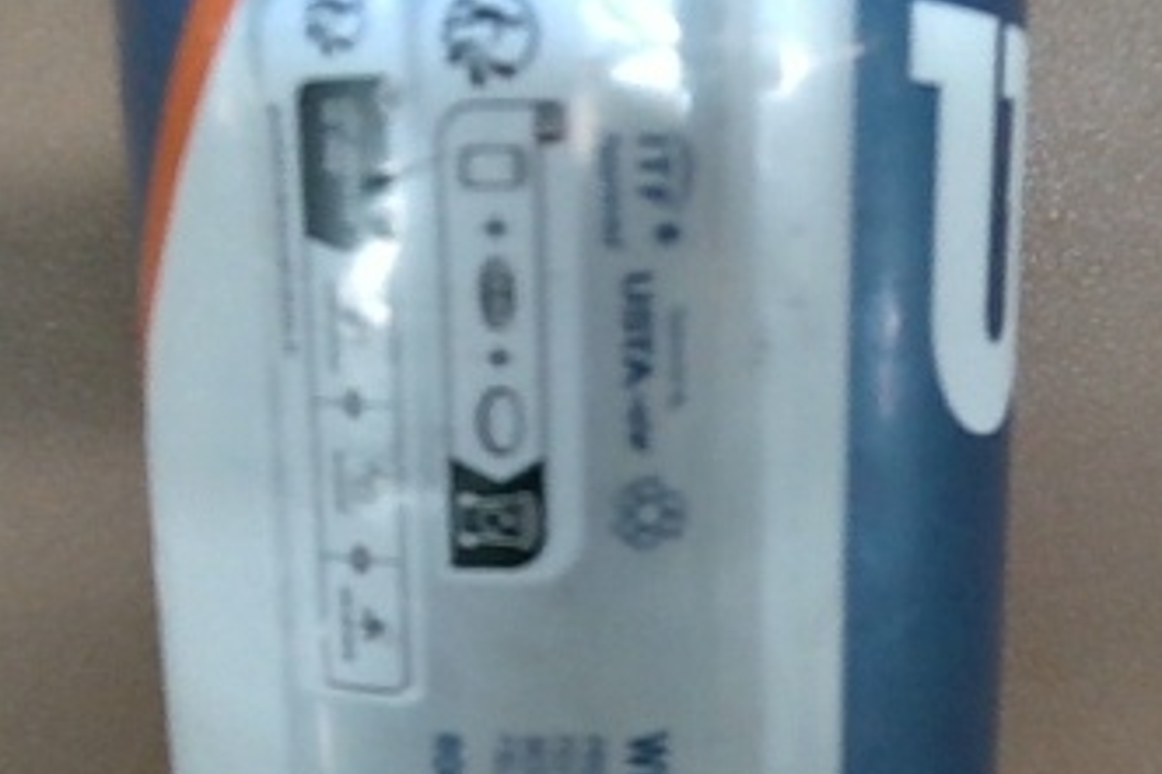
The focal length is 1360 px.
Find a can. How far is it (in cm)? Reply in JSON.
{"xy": [575, 61], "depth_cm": 8.5}
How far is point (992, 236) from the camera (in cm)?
9.9
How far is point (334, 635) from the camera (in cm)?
9.5
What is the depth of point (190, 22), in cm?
9.0
